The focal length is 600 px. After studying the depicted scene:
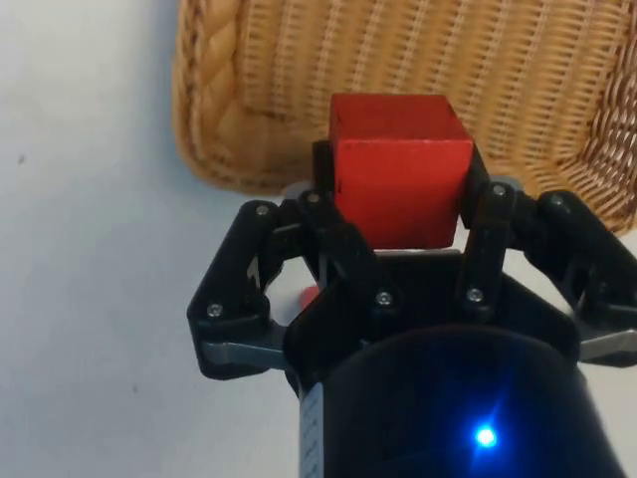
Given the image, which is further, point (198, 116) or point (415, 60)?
point (415, 60)

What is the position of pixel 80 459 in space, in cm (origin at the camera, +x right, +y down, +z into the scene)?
(-18.9, 16.5, 48.1)

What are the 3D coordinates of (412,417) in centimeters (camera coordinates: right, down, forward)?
(1.6, 2.9, 10.6)

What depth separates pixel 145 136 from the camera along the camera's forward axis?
0.37 metres

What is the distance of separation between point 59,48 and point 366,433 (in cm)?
31.1

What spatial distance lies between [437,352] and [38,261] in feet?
1.14

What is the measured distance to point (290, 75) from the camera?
0.36 m

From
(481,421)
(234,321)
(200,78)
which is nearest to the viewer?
(481,421)

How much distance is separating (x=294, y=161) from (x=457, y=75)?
119 millimetres

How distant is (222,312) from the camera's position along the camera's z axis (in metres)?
0.15

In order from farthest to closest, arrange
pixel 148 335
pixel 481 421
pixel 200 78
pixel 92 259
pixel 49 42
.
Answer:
pixel 148 335, pixel 92 259, pixel 49 42, pixel 200 78, pixel 481 421

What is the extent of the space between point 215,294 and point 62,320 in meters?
0.31

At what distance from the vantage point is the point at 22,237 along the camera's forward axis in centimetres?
38.6

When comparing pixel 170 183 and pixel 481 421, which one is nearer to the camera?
pixel 481 421

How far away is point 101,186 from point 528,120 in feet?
0.90

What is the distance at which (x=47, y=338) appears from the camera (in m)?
0.42

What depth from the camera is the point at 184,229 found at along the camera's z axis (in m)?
0.40

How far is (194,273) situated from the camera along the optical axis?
418 millimetres

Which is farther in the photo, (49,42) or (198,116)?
(49,42)

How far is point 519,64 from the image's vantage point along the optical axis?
0.38 metres

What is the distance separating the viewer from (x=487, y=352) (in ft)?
0.38

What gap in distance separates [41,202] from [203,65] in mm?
151

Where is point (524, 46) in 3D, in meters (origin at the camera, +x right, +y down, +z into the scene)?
(0.124, -0.124, 0.372)
